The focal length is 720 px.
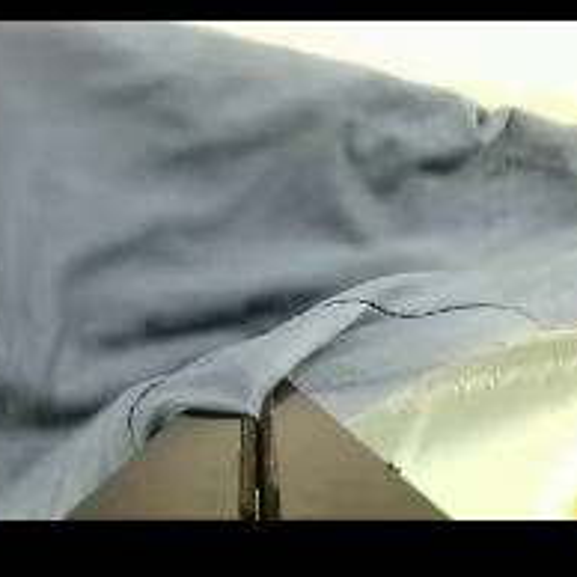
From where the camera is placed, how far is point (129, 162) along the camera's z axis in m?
0.294

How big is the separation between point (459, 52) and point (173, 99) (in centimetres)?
19.5

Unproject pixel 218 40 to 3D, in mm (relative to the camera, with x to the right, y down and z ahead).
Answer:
(-31, -110, 314)

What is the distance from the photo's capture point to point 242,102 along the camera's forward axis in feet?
1.043

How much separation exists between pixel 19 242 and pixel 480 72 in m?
0.289

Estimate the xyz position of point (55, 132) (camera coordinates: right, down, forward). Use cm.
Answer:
(-9.2, -6.1, 27.7)

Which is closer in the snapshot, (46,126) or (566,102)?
(46,126)

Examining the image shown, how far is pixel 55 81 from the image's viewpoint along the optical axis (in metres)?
0.275

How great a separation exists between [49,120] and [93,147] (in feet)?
0.066

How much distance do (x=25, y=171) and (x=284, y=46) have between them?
138 millimetres

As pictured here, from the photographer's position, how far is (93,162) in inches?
11.27

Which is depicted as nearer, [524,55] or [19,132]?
[19,132]

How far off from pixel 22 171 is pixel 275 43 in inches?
5.30

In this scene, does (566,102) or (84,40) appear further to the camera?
(566,102)

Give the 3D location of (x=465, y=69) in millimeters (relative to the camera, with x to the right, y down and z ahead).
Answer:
(103, -128, 419)

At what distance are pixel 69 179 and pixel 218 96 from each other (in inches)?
2.99

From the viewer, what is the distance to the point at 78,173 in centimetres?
28.2

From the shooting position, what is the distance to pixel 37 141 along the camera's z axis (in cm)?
27.3

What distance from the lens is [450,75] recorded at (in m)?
0.411

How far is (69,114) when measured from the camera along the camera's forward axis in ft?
0.918

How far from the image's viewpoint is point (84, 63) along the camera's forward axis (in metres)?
0.280
